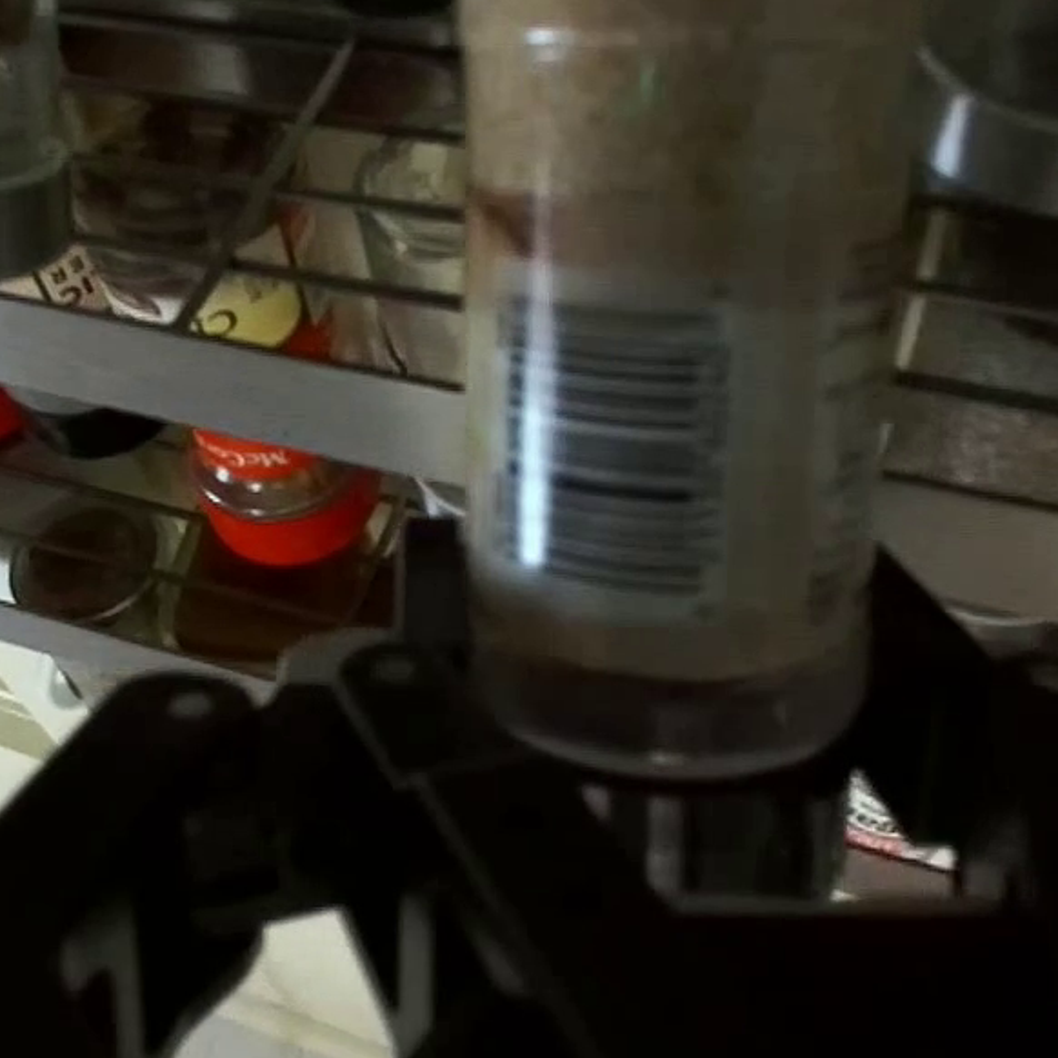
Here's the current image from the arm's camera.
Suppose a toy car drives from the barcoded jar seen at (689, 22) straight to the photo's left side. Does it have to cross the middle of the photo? yes
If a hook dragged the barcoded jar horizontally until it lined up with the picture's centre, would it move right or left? left
